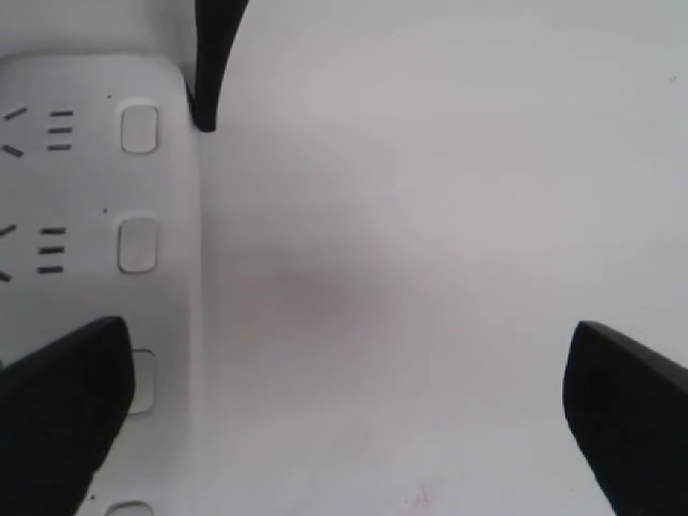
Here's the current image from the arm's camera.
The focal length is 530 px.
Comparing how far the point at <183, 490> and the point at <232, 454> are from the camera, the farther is the point at <232, 454>.
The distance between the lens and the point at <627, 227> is 22 cm.
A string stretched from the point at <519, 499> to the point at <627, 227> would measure 12 cm.
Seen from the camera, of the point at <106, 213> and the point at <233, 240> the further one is the point at <233, 240>.
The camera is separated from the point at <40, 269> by 16 cm.
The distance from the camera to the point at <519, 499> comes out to 19 cm.
